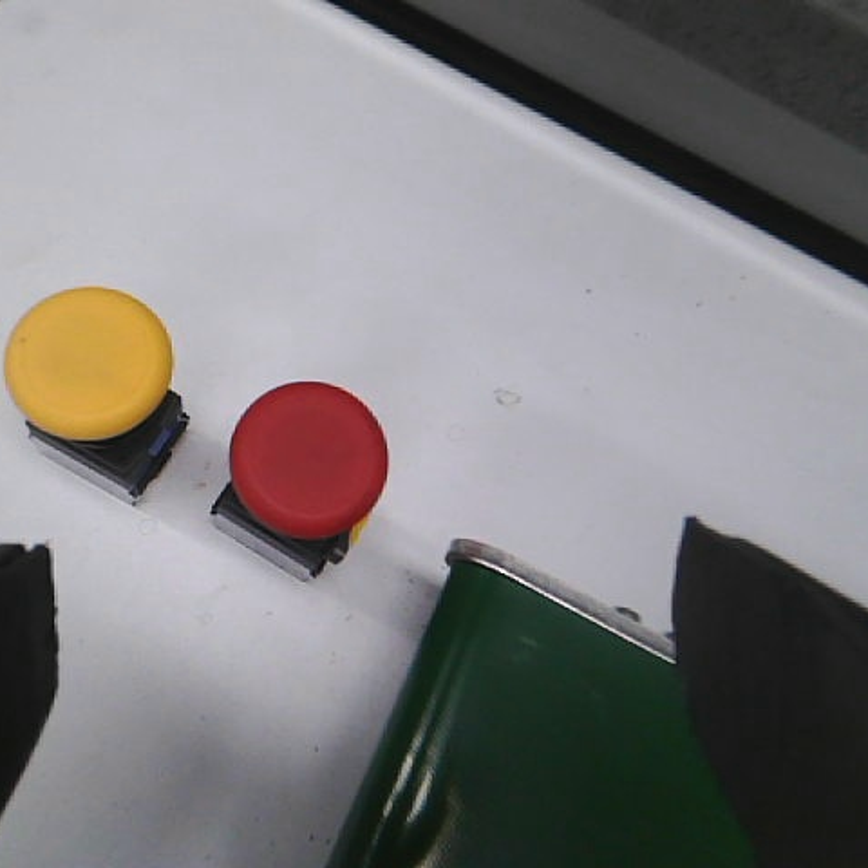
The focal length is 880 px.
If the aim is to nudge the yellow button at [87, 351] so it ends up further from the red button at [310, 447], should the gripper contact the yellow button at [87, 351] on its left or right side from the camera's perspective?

Right.

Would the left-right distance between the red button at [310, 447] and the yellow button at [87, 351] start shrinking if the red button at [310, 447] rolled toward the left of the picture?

Yes.

